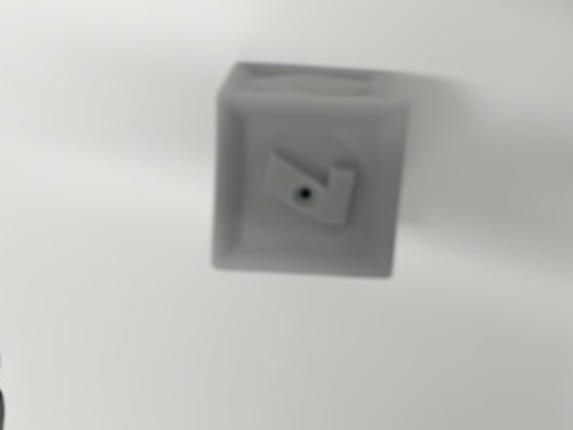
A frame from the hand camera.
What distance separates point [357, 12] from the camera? The depth is 0.244 metres.
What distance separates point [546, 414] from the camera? The depth is 0.296 metres.
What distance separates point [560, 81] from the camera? The depth is 0.250 metres.
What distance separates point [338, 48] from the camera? The depth is 0.248 metres.
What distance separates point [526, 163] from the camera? The depth is 0.260 metres.
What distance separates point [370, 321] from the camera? The depth is 0.284 metres.
